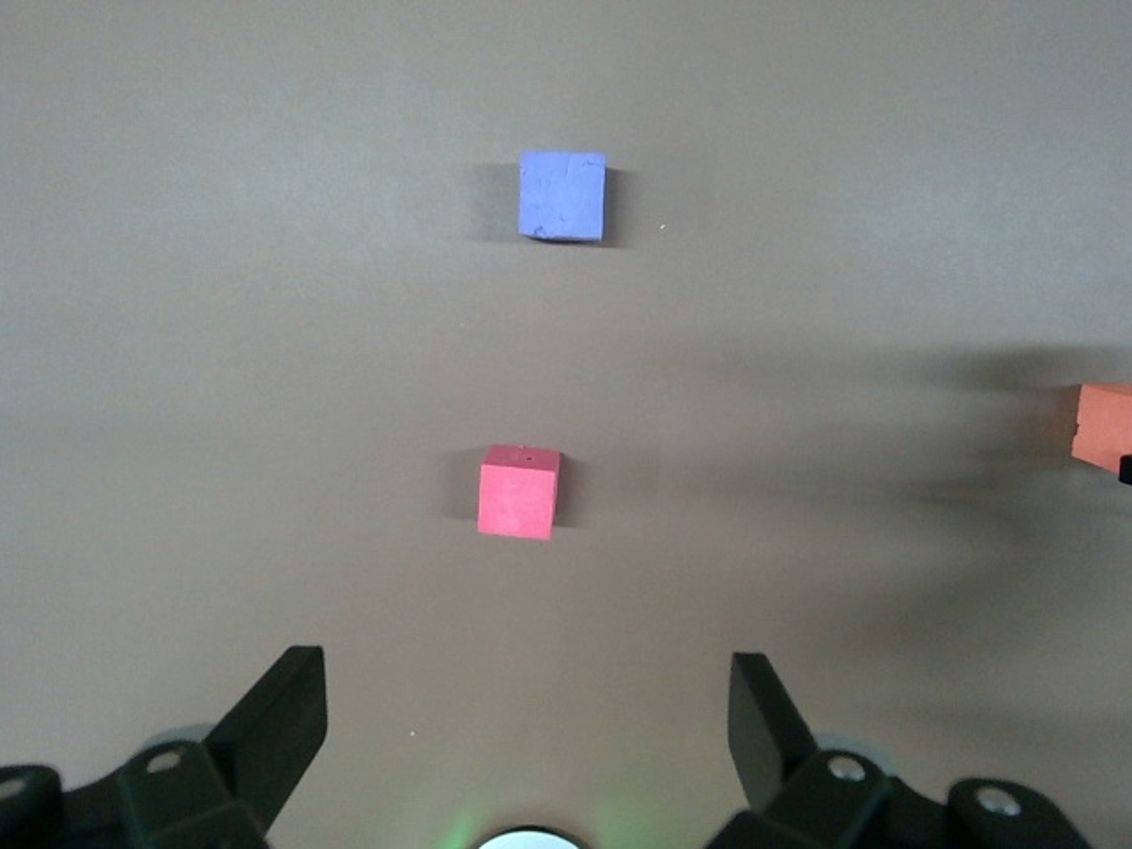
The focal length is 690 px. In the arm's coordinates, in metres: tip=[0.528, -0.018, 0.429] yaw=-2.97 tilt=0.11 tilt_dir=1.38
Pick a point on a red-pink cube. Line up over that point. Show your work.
Red-pink cube: at (517, 473)
Where the gripper would land: (579, 406)
Error right in the image ≈ -0.048 m
Error up in the image ≈ -0.044 m
Image right, in the arm's axes = (cos(yaw), sin(yaw)) = (cos(-2.97), sin(-2.97)) = (-0.985, -0.171)
Image up, in the arm's axes = (-sin(yaw), cos(yaw)) = (0.171, -0.985)
Move = error right × image right + error up × image up = -0.048 × (-0.985, -0.171) + (-0.044) × (0.171, -0.985) = (0.040, 0.052) m
Goal = tip + move = (0.528, -0.018) + (0.040, 0.052) = (0.568, 0.034) m
Length of the move = √(0.040² + 0.052²) = 0.066 m
Lined up before moving (within 0.02 m)? 0.066 ≥ 0.02, so no
